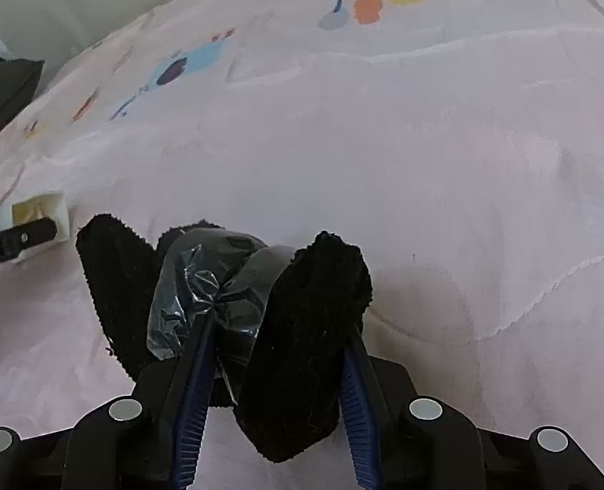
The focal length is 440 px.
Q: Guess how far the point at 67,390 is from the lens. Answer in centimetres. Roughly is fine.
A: The point at 67,390 sits about 20 centimetres away.
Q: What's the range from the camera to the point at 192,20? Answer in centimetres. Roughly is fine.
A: Looks like 57 centimetres.
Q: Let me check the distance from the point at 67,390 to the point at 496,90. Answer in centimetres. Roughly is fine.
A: Best guess: 29 centimetres.
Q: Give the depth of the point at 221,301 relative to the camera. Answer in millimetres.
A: Maybe 121 millimetres.
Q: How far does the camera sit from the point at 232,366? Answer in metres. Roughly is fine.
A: It's 0.12 metres away.
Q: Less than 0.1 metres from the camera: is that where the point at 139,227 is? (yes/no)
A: No.
